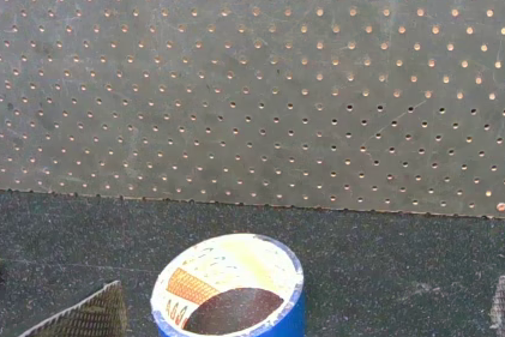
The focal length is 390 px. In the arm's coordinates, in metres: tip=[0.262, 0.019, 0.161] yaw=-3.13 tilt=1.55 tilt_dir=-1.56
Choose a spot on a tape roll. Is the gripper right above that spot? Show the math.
Tape roll: pixel (229, 306)
Where the gripper would land: below the picture
Error right in the picture ≈ -0.062 m
Error up in the picture ≈ 0.123 m
Picture right, in the arm's axes = (cos(yaw), sin(yaw)) = (cos(-3.13), sin(-3.13)) = (-1.000, -0.012)
Picture up, in the arm's axes = (-sin(yaw), cos(yaw)) = (0.012, -1.000)
Move = error right × picture right + error up × picture up = -0.062 × (-1.000, -0.012) + 0.123 × (0.012, -1.000) = (0.063, -0.122) m
New position = tip + move = (0.262, 0.019) + (0.063, -0.122) = (0.325, -0.103) m
Distance to move = √(0.063² + (-0.122)²) = 0.137 m
Lined up (within 0.02 m)? 0.137 ≥ 0.02, so no
